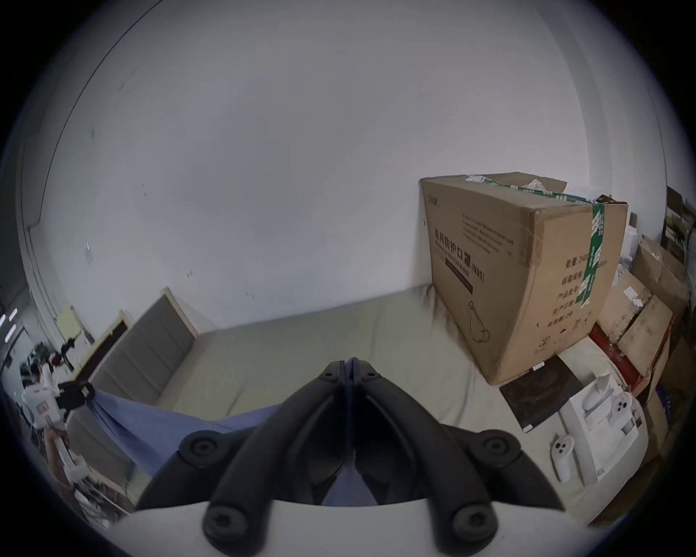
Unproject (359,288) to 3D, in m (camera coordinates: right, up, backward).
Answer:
(0.055, -0.047, -0.999)

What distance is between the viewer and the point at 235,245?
2.880 ft

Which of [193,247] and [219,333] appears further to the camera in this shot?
[219,333]

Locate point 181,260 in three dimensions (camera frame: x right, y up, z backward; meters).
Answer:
(-0.918, 0.101, -0.898)

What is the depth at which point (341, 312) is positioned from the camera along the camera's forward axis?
96.6cm

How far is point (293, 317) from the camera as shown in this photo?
1.026 meters

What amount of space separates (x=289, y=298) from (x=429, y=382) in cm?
75.2

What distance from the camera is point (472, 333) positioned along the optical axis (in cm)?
57.1

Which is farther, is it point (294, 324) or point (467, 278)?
point (294, 324)

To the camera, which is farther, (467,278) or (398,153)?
(398,153)

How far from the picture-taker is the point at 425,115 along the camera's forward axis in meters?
0.619

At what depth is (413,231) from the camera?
0.872 metres

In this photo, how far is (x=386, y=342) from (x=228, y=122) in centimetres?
111.2

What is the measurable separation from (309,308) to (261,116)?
36.56 inches

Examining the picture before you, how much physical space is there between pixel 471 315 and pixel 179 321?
1518mm

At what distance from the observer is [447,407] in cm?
45.1

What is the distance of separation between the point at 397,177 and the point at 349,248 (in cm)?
37.1

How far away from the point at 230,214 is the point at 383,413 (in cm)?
98.2

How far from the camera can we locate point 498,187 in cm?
41.4

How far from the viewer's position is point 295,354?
0.788m

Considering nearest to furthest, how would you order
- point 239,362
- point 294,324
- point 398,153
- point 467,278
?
point 467,278 < point 398,153 < point 239,362 < point 294,324

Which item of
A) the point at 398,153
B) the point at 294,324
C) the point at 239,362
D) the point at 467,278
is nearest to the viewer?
the point at 467,278

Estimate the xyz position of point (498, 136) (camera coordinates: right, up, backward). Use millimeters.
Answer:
(694, 654, -621)
